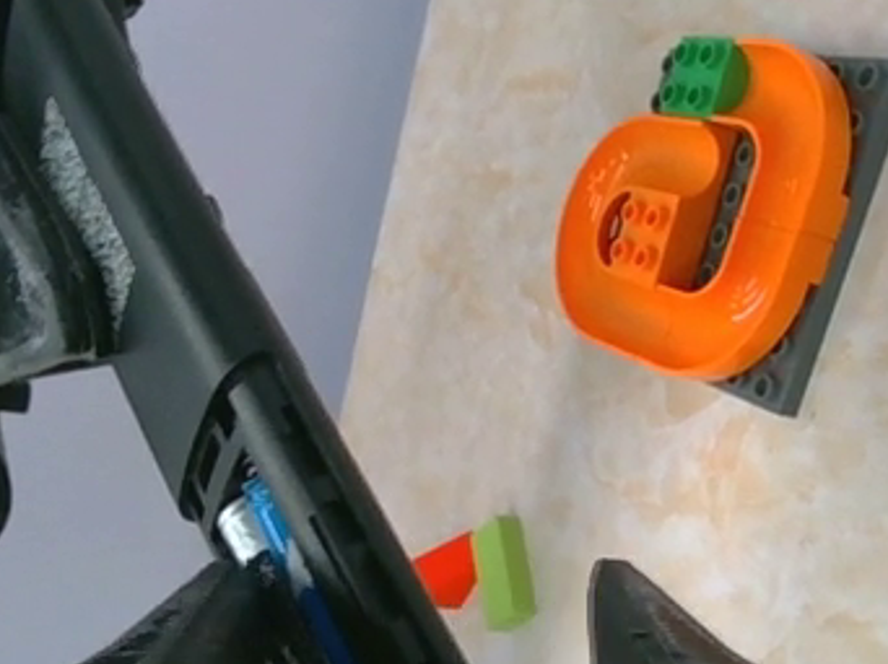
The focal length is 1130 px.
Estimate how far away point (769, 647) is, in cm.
40.3
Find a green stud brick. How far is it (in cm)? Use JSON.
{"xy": [502, 540], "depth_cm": 53.9}
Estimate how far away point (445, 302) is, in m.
0.643
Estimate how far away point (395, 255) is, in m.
0.710
